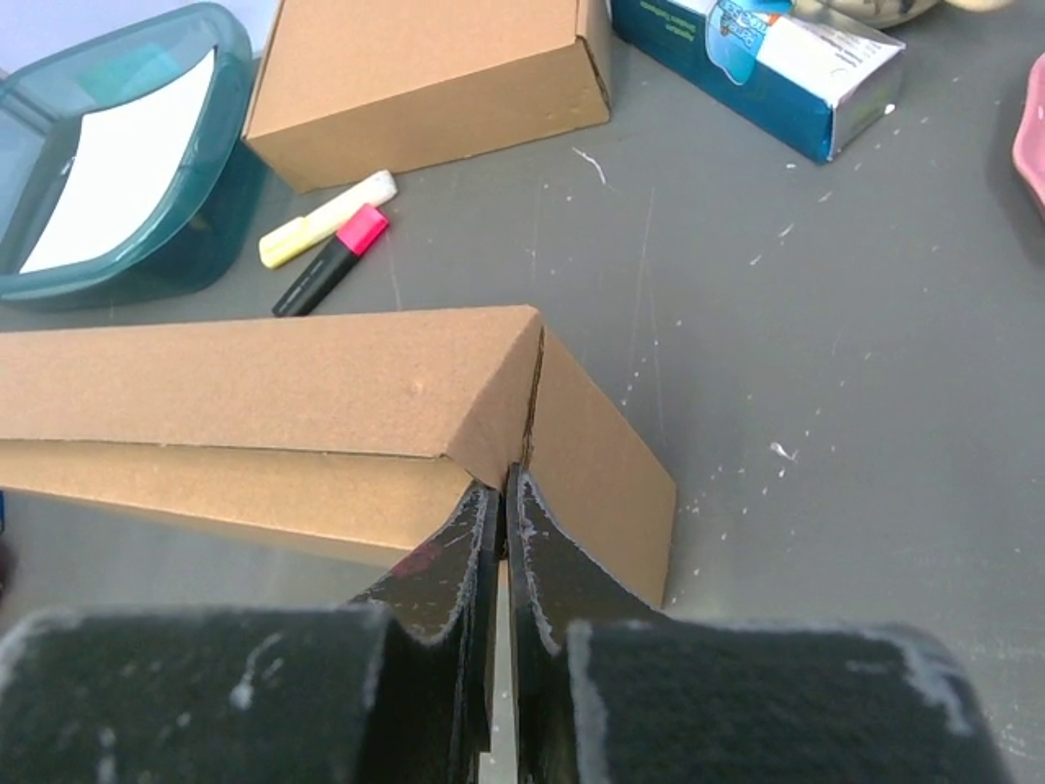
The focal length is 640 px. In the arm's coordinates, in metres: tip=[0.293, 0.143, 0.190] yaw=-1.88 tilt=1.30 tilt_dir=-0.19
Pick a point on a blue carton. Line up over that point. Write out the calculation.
Blue carton: at (810, 82)
Going straight down, the gripper lands at: (506, 484)
Gap right in the image ≈ 0.106 m
Gap up in the image ≈ 0.231 m
Image right, in the arm's axes = (cos(yaw), sin(yaw)) = (cos(-1.88), sin(-1.88)) = (-0.304, -0.953)
Image up, in the arm's axes = (-sin(yaw), cos(yaw)) = (0.953, -0.304)
Move = gap right · image right + gap up · image up = 0.106 · (-0.304, -0.953) + 0.231 · (0.953, -0.304) = (0.188, -0.171) m
New position = tip + move = (0.293, 0.143) + (0.188, -0.171) = (0.481, -0.028) m
Distance to move = √(0.188² + (-0.171)²) = 0.254 m
Already lined up (within 0.02 m)? 0.254 ≥ 0.02, so no
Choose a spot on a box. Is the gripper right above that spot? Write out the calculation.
Box: at (404, 85)
Going straight down, the gripper lands at: (506, 484)
Gap right in the image ≈ -0.125 m
Gap up in the image ≈ 0.308 m
Image right, in the arm's axes = (cos(yaw), sin(yaw)) = (cos(-1.88), sin(-1.88)) = (-0.304, -0.953)
Image up, in the arm's axes = (-sin(yaw), cos(yaw)) = (0.953, -0.304)
Move = gap right · image right + gap up · image up = -0.125 · (-0.304, -0.953) + 0.308 · (0.953, -0.304) = (0.332, 0.025) m
New position = tip + move = (0.293, 0.143) + (0.332, 0.025) = (0.625, 0.168) m
Distance to move = √(0.332² + 0.025²) = 0.333 m
Lined up (within 0.02 m)? 0.333 ≥ 0.02, so no
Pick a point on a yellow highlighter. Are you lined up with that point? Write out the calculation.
Yellow highlighter: at (314, 227)
Going straight down, the gripper lands at: (506, 484)
Gap right in the image ≈ -0.228 m
Gap up in the image ≈ 0.261 m
Image right, in the arm's axes = (cos(yaw), sin(yaw)) = (cos(-1.88), sin(-1.88)) = (-0.304, -0.953)
Image up, in the arm's axes = (-sin(yaw), cos(yaw)) = (0.953, -0.304)
Move = gap right · image right + gap up · image up = -0.228 · (-0.304, -0.953) + 0.261 · (0.953, -0.304) = (0.318, 0.138) m
New position = tip + move = (0.293, 0.143) + (0.318, 0.138) = (0.611, 0.281) m
Distance to move = √(0.318² + 0.138²) = 0.347 m
Lined up (within 0.02 m)? 0.347 ≥ 0.02, so no
